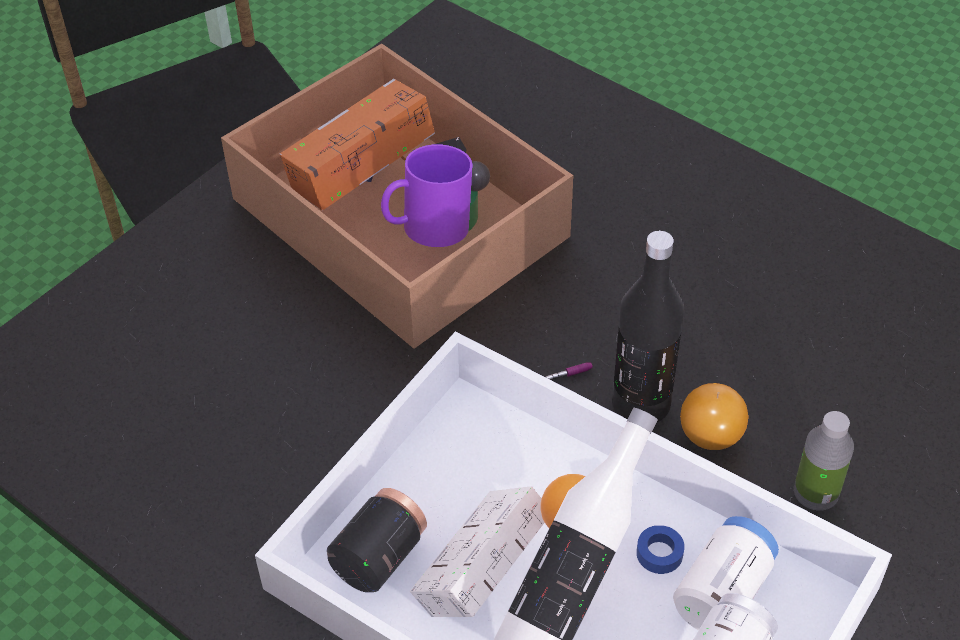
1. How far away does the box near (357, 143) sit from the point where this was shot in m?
1.99 m
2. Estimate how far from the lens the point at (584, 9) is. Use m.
3.91 m
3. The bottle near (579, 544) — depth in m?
1.54 m
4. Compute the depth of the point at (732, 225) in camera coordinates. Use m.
2.08 m
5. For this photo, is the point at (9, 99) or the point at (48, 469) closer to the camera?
The point at (48, 469)
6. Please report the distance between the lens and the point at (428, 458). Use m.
1.82 m
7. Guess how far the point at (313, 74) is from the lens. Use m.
3.75 m
